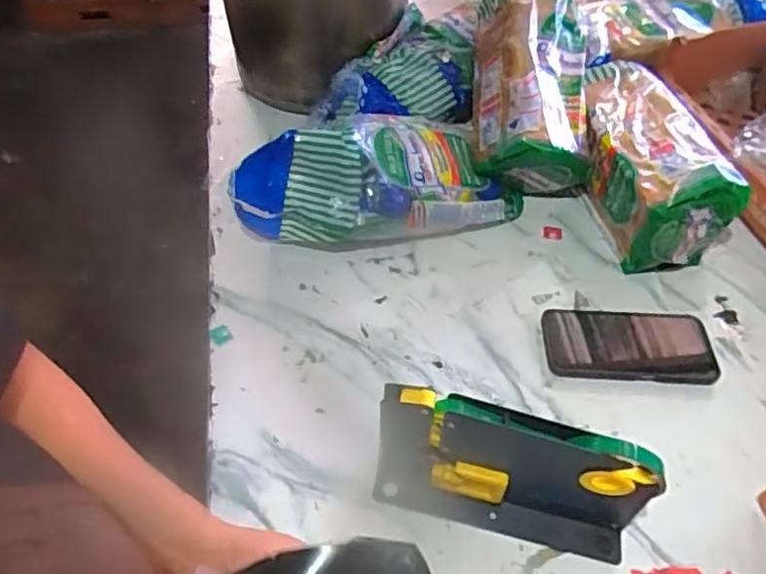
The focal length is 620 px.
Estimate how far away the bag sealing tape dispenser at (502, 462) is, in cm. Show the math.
Opposite edges: (379, 414), (664, 491)
Physical span ~ 24.3 cm
Span in pixels = sqrt((664 - 379)**2 + (491 - 414)**2) = 295 px
Depth = focal length * physical span / span in pixels = 620 * 24.3 / 295 = 51.1 cm
